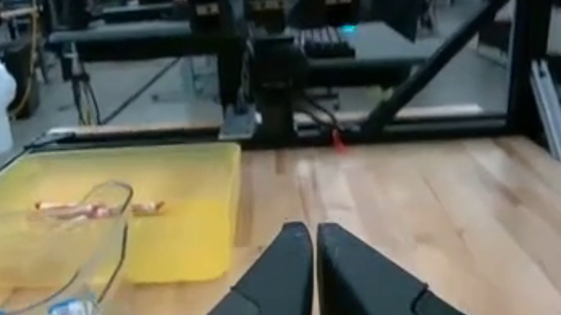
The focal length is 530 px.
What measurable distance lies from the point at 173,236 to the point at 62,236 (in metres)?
0.093

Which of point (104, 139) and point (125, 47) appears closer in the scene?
point (104, 139)

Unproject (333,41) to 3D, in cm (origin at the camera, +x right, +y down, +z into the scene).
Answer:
(11.3, -24.7, 111.6)

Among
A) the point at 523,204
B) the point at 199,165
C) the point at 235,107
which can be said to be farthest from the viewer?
the point at 235,107

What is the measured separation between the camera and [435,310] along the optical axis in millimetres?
69

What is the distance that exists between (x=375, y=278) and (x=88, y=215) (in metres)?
0.402

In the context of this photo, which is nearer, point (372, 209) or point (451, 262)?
point (451, 262)

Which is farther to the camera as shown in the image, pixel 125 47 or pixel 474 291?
pixel 125 47

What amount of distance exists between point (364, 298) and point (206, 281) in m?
0.398

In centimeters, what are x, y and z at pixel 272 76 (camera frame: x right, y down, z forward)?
(-1.2, -11.1, 72.3)

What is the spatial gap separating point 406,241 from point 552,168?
0.265m

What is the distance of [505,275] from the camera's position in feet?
1.442

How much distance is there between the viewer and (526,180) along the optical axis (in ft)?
2.031

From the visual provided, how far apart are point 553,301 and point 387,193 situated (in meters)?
0.229

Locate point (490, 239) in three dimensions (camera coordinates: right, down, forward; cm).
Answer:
(19.6, 7.7, 49.5)

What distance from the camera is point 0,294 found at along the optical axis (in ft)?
1.467

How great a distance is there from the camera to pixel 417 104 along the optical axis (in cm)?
88.4

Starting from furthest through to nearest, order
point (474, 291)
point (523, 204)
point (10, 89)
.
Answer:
point (10, 89)
point (523, 204)
point (474, 291)

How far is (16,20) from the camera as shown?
187.49 inches

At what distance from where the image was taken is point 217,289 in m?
0.442

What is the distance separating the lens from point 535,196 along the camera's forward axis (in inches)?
22.83

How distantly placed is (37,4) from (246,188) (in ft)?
15.720

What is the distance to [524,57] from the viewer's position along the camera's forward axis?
2.388ft
